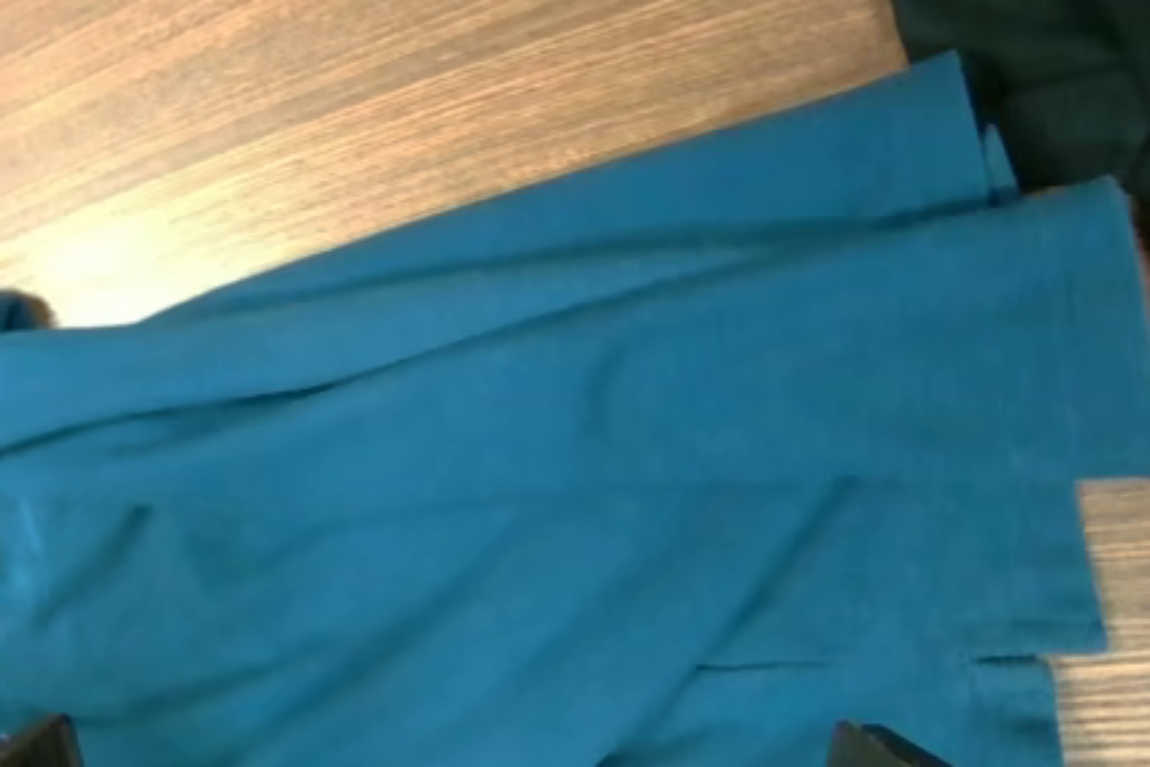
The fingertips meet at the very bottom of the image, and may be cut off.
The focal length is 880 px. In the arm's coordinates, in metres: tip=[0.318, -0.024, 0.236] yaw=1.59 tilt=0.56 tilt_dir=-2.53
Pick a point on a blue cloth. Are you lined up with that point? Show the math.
Blue cloth: at (460, 536)
Going straight down, the gripper lands at: (692, 552)
Error right in the image ≈ -0.093 m
Error up in the image ≈ 0.004 m
Image right, in the arm's axes = (cos(yaw), sin(yaw)) = (cos(1.59), sin(1.59)) = (-0.019, 1.000)
Image up, in the arm's axes = (-sin(yaw), cos(yaw)) = (-1.000, -0.019)
Move = error right × image right + error up × image up = -0.093 × (-0.019, 1.000) + 0.004 × (-1.000, -0.019) = (-0.002, -0.093) m
New position = tip + move = (0.318, -0.024) + (-0.002, -0.093) = (0.316, -0.117) m
Length of the move = √((-0.002)² + (-0.093)²) = 0.093 m
Lined up (within 0.02 m)? 0.093 ≥ 0.02, so no
